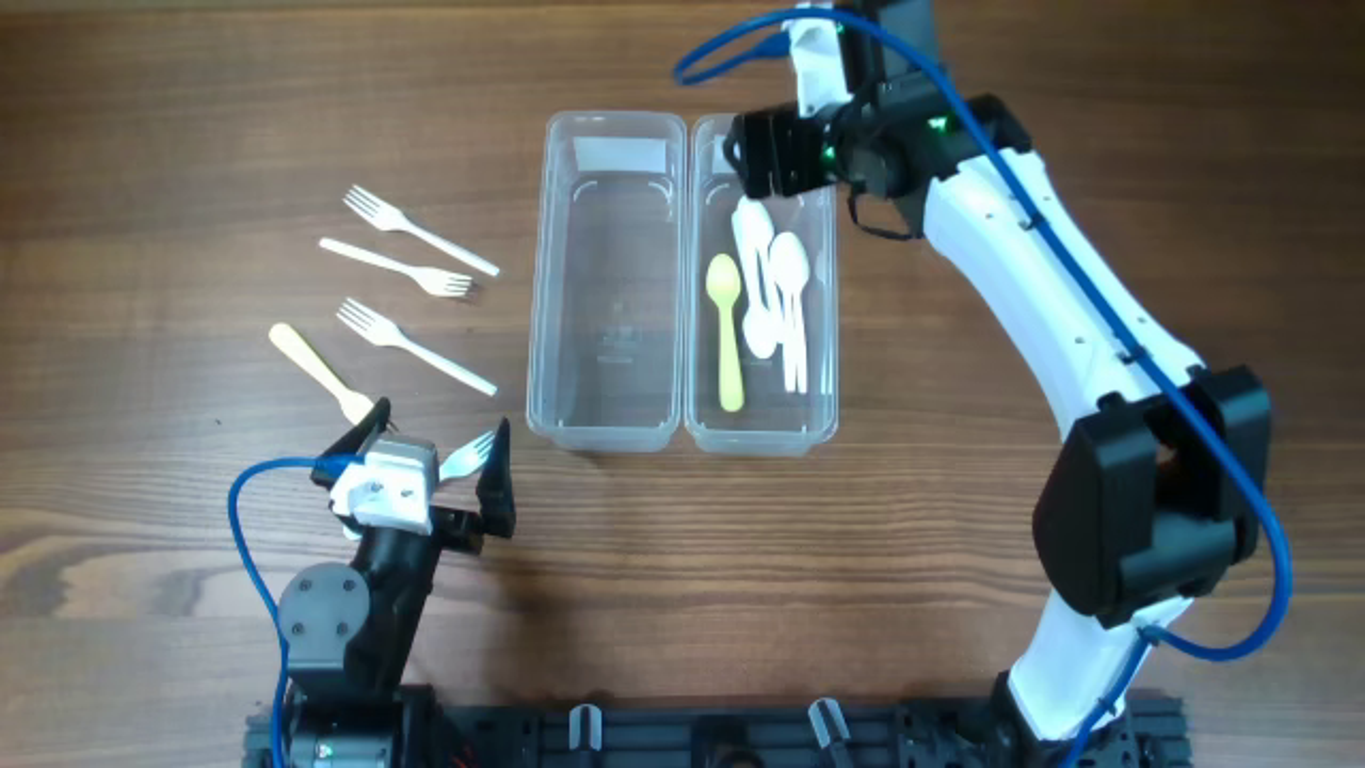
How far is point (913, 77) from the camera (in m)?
0.62
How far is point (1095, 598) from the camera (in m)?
0.49
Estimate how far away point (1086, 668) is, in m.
0.58
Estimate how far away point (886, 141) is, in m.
0.60
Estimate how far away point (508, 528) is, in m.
0.73
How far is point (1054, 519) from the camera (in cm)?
50.9
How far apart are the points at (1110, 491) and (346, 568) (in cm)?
44.1
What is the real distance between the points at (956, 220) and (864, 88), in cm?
13.5
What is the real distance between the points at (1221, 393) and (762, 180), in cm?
39.2
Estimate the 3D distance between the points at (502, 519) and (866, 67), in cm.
40.6
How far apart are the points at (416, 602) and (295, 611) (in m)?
0.11
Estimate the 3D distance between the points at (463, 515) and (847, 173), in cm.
36.9
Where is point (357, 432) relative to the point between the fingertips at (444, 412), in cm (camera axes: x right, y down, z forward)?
-5.8, 1.4, -3.1
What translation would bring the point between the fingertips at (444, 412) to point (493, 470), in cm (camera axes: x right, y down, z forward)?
4.8, 4.1, -4.9
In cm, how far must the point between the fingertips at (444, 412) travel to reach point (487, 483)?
8.9
